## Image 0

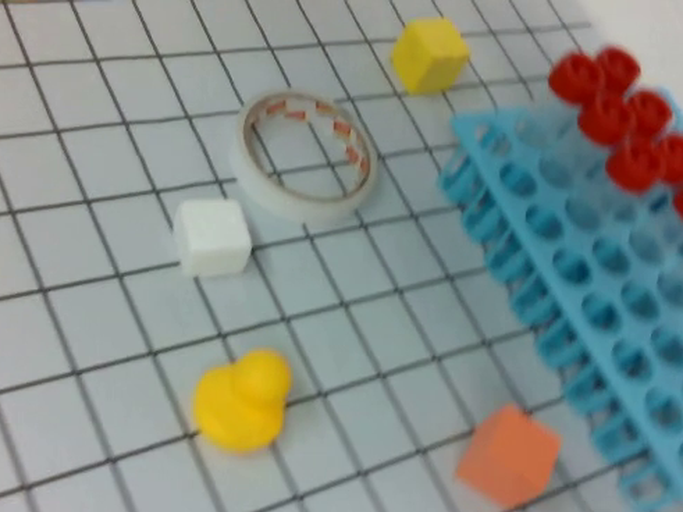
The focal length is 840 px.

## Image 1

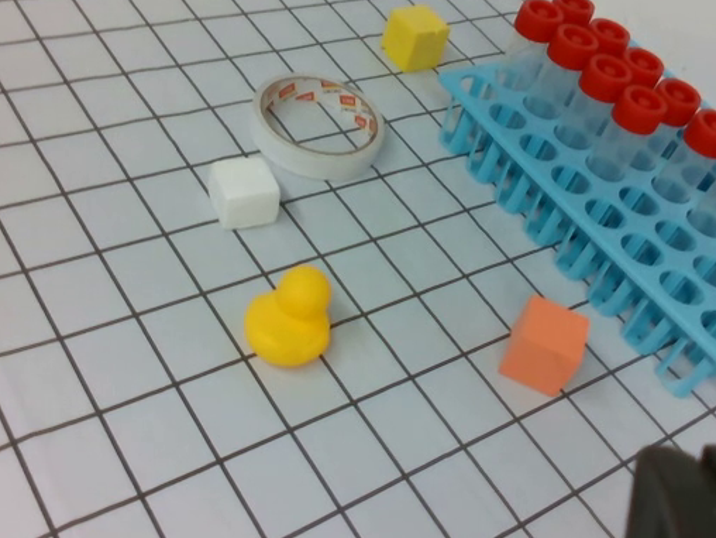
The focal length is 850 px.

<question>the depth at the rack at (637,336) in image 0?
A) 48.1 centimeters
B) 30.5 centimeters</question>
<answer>A) 48.1 centimeters</answer>
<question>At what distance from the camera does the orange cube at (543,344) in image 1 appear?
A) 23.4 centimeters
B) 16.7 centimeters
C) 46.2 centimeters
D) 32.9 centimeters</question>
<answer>C) 46.2 centimeters</answer>
